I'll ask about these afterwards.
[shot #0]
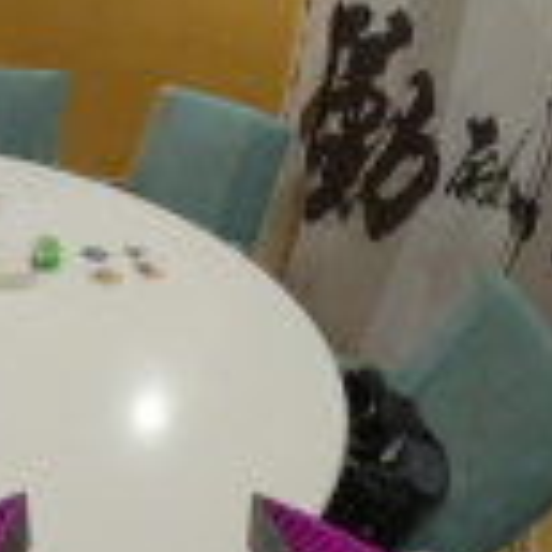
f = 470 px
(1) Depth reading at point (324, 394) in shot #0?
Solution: ~68 centimetres
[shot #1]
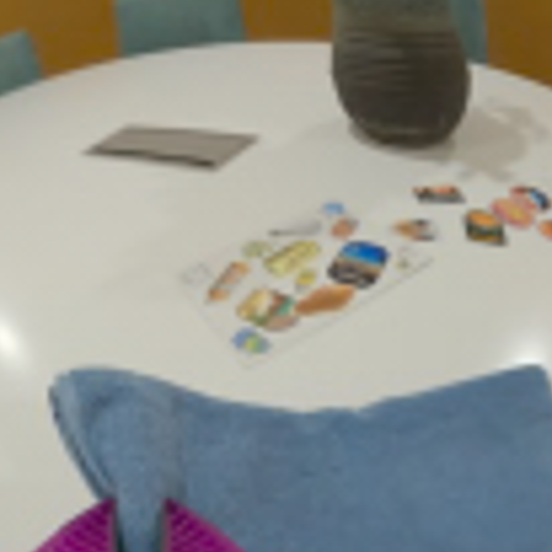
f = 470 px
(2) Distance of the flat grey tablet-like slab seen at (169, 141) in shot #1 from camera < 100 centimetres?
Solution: yes
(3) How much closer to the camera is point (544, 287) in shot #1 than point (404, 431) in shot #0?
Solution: 44 centimetres
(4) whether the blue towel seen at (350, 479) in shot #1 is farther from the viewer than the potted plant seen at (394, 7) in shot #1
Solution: no
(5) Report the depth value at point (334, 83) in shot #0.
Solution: ~136 centimetres
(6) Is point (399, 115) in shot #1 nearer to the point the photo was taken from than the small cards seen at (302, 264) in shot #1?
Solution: no
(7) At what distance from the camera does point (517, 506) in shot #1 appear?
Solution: ~23 centimetres
